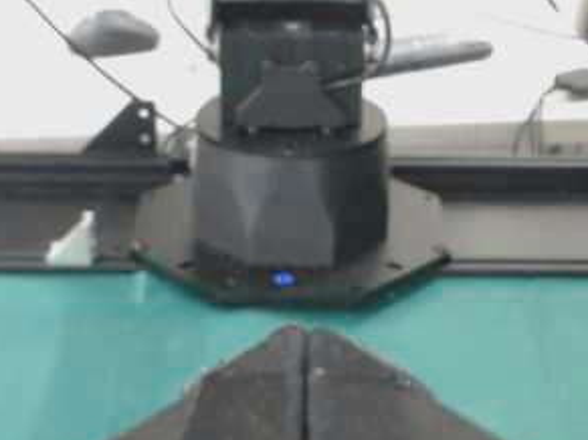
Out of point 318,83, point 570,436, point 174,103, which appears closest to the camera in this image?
point 570,436

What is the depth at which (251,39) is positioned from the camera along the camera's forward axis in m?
0.734

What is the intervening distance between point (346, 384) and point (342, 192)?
2.139ft

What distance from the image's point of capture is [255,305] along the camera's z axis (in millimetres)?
779

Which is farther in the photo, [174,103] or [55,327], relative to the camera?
[174,103]

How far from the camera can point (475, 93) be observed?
118.8 cm

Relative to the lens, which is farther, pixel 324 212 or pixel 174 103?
pixel 174 103

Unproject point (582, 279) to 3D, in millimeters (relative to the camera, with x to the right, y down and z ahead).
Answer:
(182, 37, 823)

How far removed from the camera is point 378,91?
1.186 meters

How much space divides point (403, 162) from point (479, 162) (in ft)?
0.184

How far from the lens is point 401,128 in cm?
111.8

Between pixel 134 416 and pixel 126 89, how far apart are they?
0.421 m

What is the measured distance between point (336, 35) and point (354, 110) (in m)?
0.052

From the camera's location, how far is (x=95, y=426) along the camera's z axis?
667 mm

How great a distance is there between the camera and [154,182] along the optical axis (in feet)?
3.073

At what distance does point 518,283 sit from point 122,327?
0.247 m

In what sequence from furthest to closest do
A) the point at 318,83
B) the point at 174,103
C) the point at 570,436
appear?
the point at 174,103, the point at 318,83, the point at 570,436

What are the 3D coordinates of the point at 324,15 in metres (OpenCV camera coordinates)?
(0.017, -0.112, 0.734)

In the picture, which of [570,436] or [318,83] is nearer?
[570,436]

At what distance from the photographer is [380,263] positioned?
80.5 centimetres

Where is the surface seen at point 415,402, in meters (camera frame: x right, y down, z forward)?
(0.011, 0.017, 0.123)

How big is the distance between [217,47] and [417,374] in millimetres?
214

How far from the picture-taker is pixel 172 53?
122.7 cm
